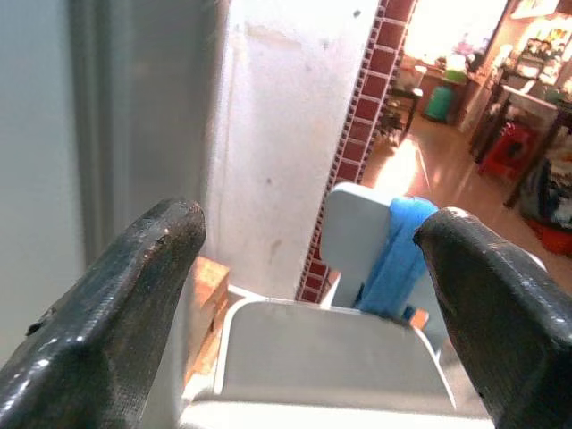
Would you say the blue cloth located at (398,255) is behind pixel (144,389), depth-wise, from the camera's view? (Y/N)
Y.

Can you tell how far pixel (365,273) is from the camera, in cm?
70.8 centimetres.

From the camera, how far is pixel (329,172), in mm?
923 millimetres.

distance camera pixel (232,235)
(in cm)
107.0 centimetres.

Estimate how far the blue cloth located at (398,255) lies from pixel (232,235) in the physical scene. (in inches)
22.6 inches.

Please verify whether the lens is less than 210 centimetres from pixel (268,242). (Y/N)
Y.

